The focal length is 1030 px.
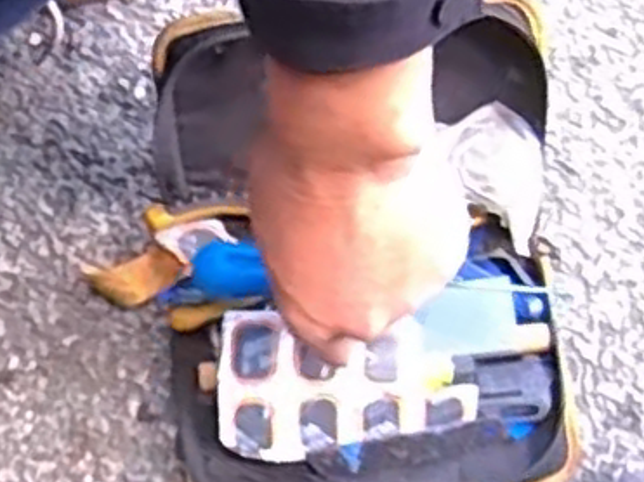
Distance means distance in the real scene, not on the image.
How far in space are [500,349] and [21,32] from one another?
1.107 ft

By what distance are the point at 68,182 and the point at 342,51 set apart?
31.6cm

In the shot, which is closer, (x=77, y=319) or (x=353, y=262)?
(x=353, y=262)

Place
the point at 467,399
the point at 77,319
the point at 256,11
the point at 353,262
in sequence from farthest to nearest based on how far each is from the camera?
the point at 77,319 > the point at 467,399 > the point at 353,262 > the point at 256,11

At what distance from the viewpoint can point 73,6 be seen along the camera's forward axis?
62.1 centimetres

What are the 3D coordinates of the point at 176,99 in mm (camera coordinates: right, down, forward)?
(-74, -72, 527)

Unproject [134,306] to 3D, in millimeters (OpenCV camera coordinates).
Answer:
(-100, 35, 552)

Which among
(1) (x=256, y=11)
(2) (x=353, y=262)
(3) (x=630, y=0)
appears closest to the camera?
(1) (x=256, y=11)

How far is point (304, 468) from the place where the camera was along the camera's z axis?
0.51 m

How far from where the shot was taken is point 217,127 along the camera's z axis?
21.20 inches

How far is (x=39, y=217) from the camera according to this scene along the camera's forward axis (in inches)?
22.82

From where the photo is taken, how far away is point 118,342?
55.2 cm

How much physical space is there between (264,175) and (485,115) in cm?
18.8

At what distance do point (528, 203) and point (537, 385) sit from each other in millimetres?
93

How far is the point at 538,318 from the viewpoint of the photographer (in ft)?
1.73

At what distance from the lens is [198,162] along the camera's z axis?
553 mm

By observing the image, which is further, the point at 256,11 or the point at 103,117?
the point at 103,117

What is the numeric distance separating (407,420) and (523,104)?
17.1 cm

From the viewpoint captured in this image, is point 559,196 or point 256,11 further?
point 559,196

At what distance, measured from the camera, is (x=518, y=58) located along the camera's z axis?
0.52 metres

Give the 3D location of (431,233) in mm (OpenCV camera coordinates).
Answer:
(42, -3, 391)

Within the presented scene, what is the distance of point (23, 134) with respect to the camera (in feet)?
1.96

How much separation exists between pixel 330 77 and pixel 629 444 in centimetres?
30.3
